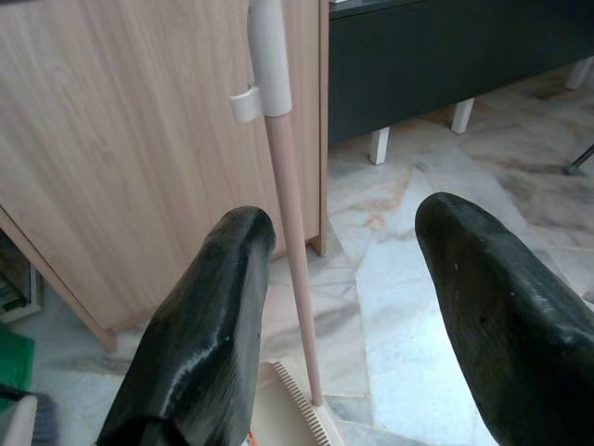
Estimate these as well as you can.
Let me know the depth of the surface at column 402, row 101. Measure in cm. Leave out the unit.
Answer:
103.2
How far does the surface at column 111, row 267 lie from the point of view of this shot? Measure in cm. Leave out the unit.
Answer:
68.6
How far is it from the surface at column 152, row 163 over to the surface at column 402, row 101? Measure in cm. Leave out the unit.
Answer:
71.3
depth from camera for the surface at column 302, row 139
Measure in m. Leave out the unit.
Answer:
0.737
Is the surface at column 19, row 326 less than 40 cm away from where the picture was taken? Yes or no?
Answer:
No.
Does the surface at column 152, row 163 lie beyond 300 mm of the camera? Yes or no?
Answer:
Yes.
